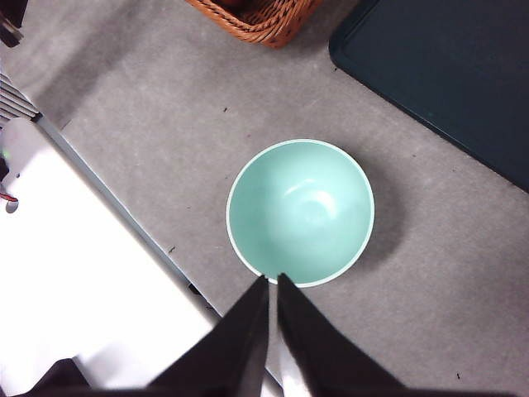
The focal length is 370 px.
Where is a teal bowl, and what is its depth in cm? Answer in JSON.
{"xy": [301, 212], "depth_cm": 34.5}
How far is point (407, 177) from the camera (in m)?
0.333
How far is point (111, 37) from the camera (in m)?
0.474
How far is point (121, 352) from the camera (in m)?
0.362
